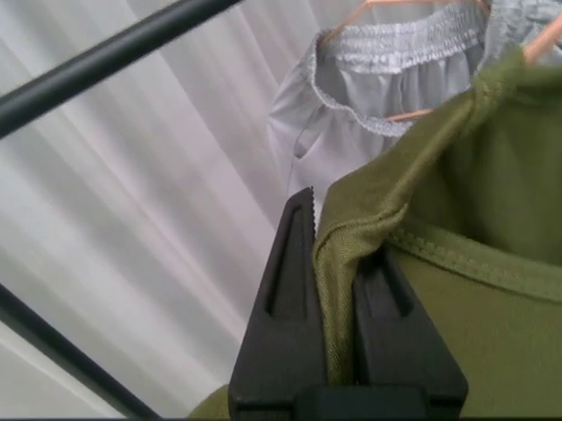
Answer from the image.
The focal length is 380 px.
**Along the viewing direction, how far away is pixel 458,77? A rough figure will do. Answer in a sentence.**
That's 411 millimetres.

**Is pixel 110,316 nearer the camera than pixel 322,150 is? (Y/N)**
N

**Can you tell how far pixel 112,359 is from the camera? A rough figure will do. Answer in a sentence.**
Pixel 112,359 sits about 1063 millimetres away.

